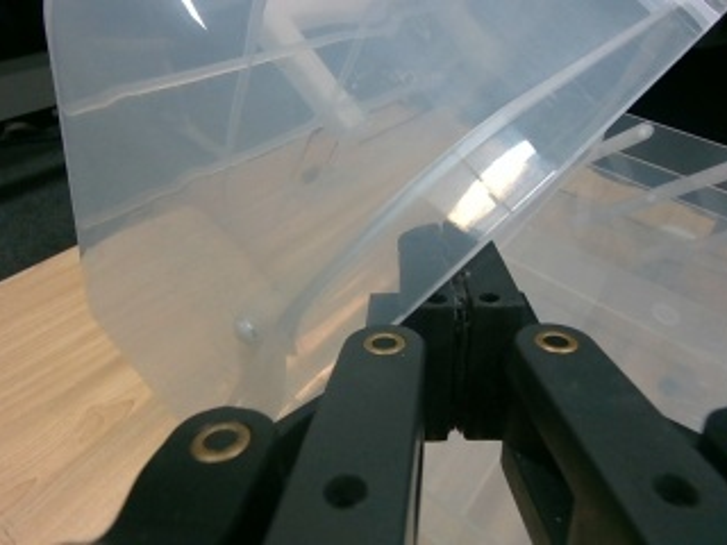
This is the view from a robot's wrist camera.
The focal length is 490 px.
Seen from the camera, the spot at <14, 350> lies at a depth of 37.6 centimeters.
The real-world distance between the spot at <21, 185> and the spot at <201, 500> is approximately 193.5 centimeters.
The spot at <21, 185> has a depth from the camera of 164.0 centimeters.
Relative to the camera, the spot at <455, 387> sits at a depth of 9.2 centimeters.
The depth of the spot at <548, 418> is 6.4 centimeters.
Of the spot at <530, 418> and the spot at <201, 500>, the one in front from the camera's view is the spot at <201, 500>.
